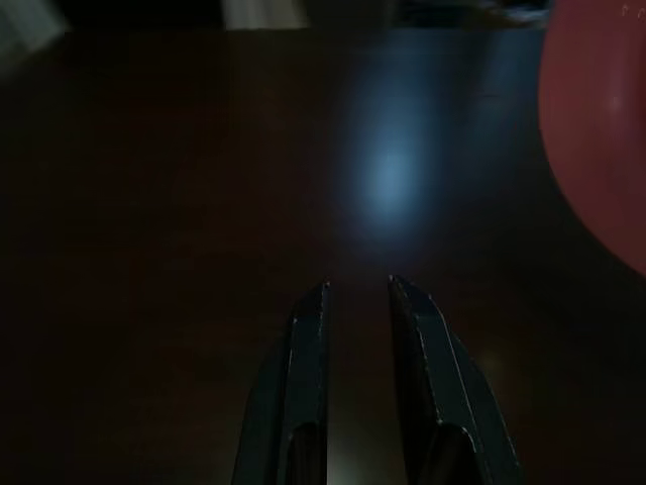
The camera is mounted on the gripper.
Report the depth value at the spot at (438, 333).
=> Around 80 mm.
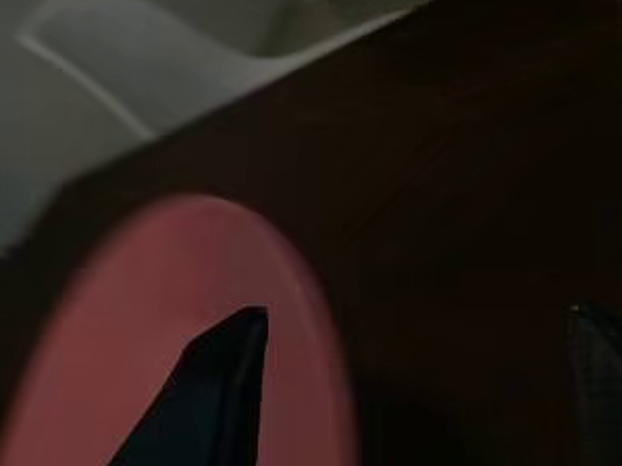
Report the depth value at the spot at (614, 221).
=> Around 284 mm.
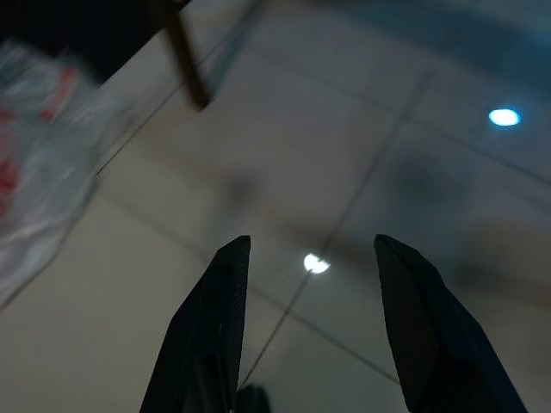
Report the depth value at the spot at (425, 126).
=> Around 892 mm.
